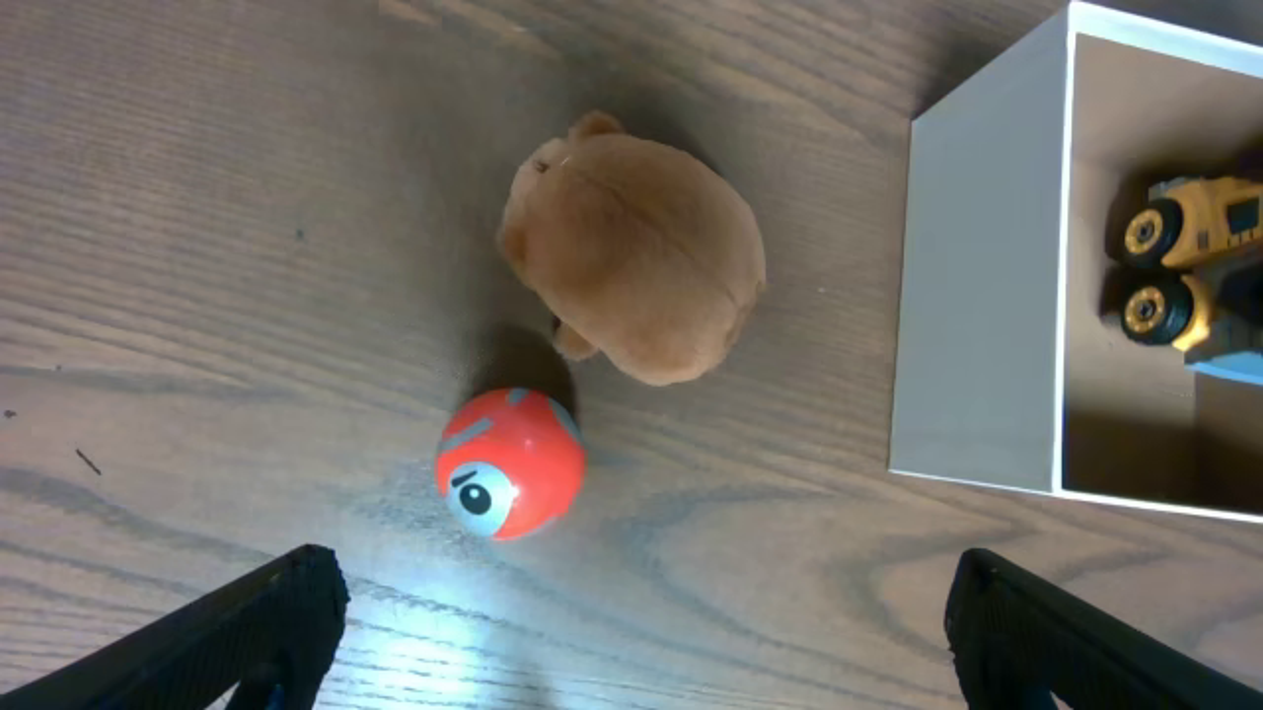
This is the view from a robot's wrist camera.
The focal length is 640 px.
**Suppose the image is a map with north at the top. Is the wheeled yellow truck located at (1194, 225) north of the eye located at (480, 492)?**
yes

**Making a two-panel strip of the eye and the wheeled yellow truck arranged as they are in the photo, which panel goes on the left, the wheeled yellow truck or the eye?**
the eye

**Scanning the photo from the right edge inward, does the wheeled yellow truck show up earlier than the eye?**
yes

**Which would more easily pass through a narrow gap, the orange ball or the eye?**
the eye

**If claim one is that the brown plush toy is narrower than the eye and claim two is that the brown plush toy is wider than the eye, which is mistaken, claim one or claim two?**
claim one

